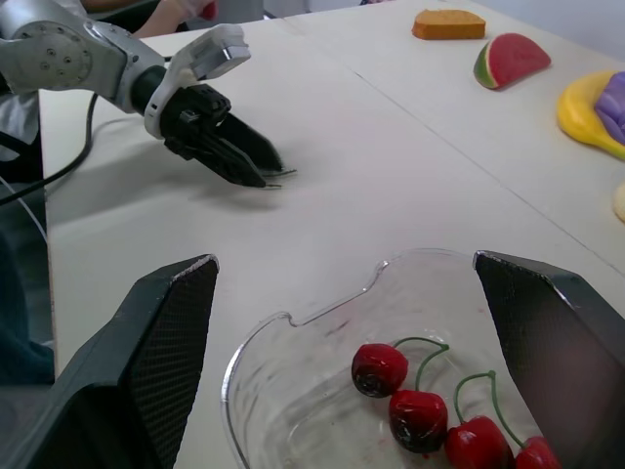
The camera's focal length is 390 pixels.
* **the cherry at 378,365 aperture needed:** 30 mm
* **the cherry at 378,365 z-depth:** 207 mm
